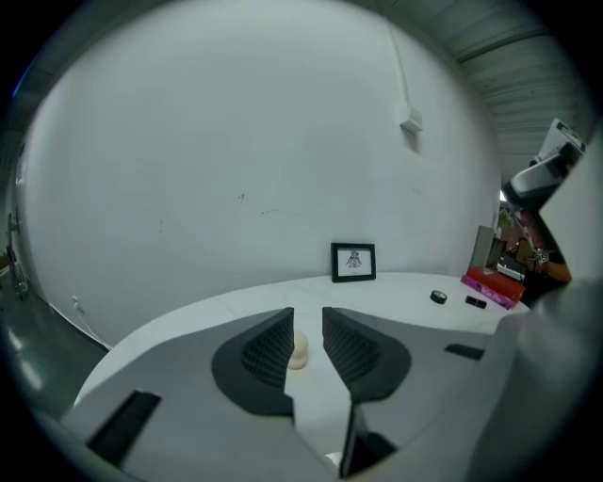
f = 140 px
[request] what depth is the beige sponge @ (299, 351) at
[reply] around 0.14m
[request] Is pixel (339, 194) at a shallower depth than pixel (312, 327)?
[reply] no
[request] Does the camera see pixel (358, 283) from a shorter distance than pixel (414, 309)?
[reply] no
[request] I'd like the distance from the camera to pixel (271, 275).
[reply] around 0.40m
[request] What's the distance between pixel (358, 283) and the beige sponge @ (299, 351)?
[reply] around 0.31m
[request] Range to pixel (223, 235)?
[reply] around 0.35m
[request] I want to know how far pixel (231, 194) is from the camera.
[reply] around 0.33m
